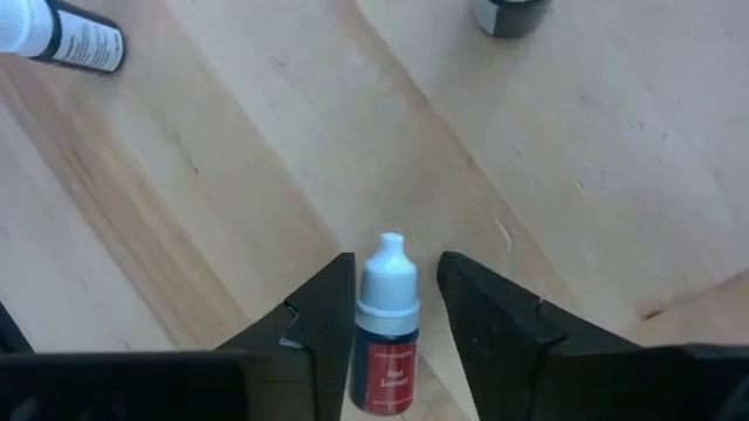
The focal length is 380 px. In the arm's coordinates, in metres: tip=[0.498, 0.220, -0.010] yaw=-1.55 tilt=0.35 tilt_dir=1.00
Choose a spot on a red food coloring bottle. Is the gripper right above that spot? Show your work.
Red food coloring bottle: at (384, 350)
Where the gripper would land: (408, 274)
Gap right in the picture ~ -0.001 m
Gap up in the picture ~ -0.010 m
Picture right, in the arm's axes = (cos(yaw), sin(yaw)) = (cos(-1.55), sin(-1.55)) = (0.021, -1.000)
Picture up, in the arm's axes = (-sin(yaw), cos(yaw)) = (1.000, 0.021)
Move = gap right * picture right + gap up * picture up = -0.001 * (0.021, -1.000) + (-0.010) * (1.000, 0.021) = (-0.010, 0.001) m
Goal = tip + move = (0.498, 0.220) + (-0.010, 0.001) = (0.488, 0.221) m
Length of the move = sqrt((-0.010)**2 + 0.001**2) = 0.010 m
Lined up (within 0.02 m)? 0.010 < 0.02, so yes
